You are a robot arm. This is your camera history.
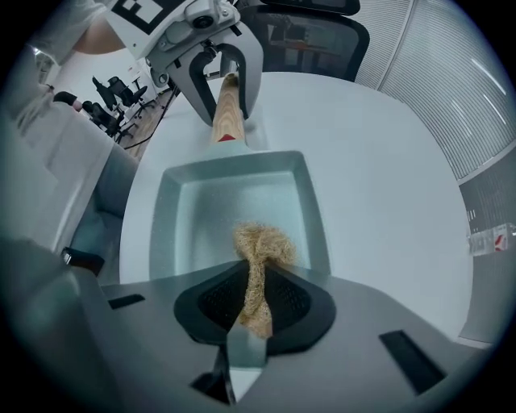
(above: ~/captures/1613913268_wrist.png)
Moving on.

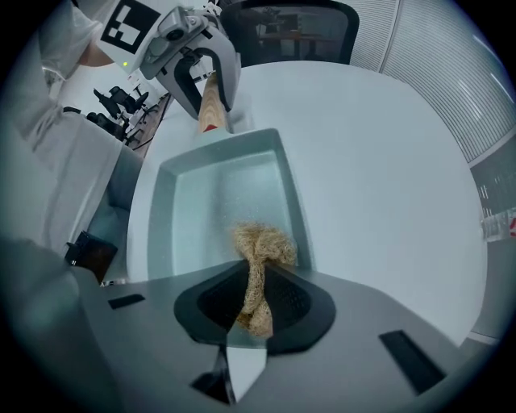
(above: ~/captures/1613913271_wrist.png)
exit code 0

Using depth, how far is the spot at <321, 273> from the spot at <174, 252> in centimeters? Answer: 16.6
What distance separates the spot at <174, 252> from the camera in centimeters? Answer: 12.7
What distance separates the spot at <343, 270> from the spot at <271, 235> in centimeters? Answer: 7.8
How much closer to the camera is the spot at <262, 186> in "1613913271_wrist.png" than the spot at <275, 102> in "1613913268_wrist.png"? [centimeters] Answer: 5.4
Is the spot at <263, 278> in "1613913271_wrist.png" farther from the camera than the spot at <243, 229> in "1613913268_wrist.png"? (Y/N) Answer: N
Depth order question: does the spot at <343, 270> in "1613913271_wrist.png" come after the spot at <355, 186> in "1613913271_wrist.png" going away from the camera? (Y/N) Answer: N
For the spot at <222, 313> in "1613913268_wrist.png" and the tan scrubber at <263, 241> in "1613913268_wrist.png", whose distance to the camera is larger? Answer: tan scrubber at <263, 241> in "1613913268_wrist.png"
